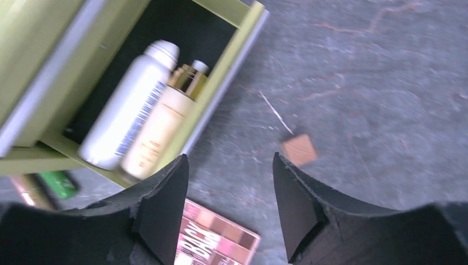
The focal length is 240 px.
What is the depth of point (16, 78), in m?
0.153
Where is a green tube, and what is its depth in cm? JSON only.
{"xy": [57, 181], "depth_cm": 28.8}
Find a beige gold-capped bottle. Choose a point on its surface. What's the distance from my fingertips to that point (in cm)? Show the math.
Where the fingertips would meet: at (230, 160), depth: about 15.0 cm
Beige gold-capped bottle: at (186, 83), depth: about 26.1 cm
Forward = object depth - fingertip depth = 26.1 - 15.0 = 11.1 cm
Right of the fingertips: about -4.9 cm
Down from the fingertips: about -7.2 cm
Straight-line distance = sqrt(forward^2 + right^2 + down^2) = sqrt(11.1^2 + (-4.9)^2 + (-7.2)^2) = 14.1 cm
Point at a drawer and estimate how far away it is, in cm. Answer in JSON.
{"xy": [212, 27], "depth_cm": 30.6}
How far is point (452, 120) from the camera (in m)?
0.308
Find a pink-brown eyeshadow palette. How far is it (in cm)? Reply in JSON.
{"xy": [217, 243], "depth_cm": 28.8}
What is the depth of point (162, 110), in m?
0.255
